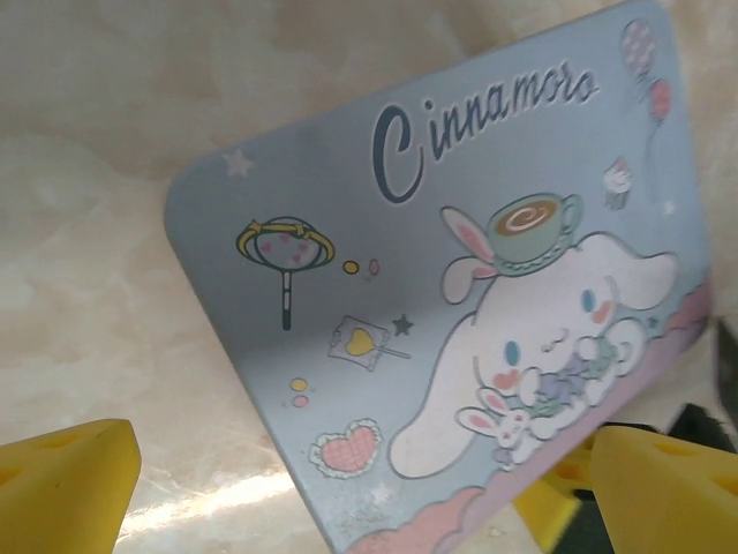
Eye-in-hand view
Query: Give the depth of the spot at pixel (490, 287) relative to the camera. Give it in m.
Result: 0.131 m
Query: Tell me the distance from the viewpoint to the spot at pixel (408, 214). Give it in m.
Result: 0.116 m
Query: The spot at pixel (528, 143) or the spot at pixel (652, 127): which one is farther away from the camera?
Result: the spot at pixel (652, 127)
